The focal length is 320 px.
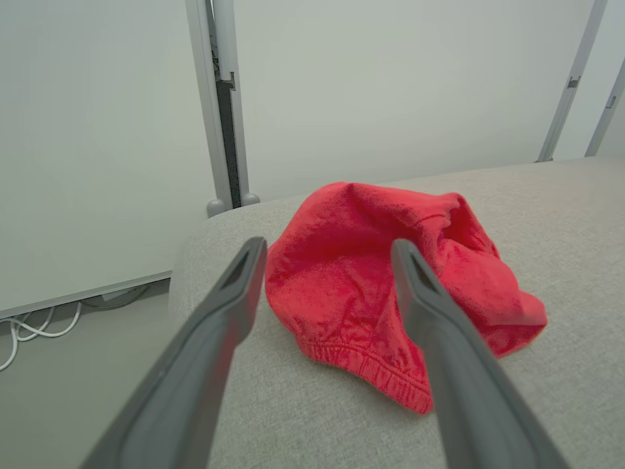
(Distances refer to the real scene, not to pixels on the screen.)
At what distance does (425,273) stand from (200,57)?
0.630 meters

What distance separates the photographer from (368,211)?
0.196 m

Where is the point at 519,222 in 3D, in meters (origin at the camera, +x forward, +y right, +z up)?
(0.379, 0.259, 0.015)

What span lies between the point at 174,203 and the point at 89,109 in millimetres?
221

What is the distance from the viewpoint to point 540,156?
106.9cm

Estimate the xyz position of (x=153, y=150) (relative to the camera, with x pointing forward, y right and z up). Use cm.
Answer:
(61.8, -30.3, 16.1)

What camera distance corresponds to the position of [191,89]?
59.0cm

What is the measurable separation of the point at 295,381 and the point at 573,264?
30.5cm

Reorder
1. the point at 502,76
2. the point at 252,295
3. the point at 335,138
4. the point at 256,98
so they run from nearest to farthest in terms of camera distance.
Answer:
the point at 252,295 < the point at 256,98 < the point at 335,138 < the point at 502,76

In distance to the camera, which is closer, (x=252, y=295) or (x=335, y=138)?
(x=252, y=295)

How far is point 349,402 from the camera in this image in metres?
0.205

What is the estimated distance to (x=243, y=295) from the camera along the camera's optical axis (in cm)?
8.3

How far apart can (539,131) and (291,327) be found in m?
1.172

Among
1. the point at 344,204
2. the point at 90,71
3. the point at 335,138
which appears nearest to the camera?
the point at 344,204

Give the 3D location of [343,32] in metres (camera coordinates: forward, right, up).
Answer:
(0.626, 0.061, 0.408)

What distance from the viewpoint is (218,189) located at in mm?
712

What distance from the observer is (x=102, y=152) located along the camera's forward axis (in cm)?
58.6

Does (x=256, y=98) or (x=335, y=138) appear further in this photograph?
(x=335, y=138)

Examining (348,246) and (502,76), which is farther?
(502,76)

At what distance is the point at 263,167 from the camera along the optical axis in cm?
72.4

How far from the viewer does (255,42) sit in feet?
1.919

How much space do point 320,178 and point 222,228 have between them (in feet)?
1.385

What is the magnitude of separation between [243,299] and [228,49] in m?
0.624
